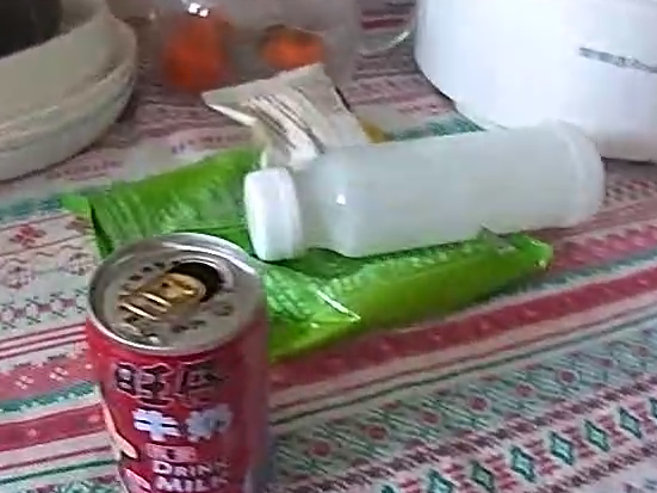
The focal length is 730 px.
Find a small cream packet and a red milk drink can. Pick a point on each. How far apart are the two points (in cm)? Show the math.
Small cream packet: at (292, 112), depth: about 35.8 cm
Red milk drink can: at (179, 381), depth: about 18.1 cm
Gap in the image plane: about 13.6 cm
Depth gap = 35.8 - 18.1 = 17.7 cm
Distance = sqrt(gap in the image plane^2 + depth gap^2) = sqrt(13.6^2 + 17.7^2) = 22.3 cm
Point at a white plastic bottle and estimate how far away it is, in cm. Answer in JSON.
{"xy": [423, 204], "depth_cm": 28.9}
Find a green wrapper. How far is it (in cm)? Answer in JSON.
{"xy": [352, 267], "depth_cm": 29.3}
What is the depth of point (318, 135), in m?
0.347
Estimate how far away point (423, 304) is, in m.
0.290
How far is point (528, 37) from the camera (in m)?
0.334
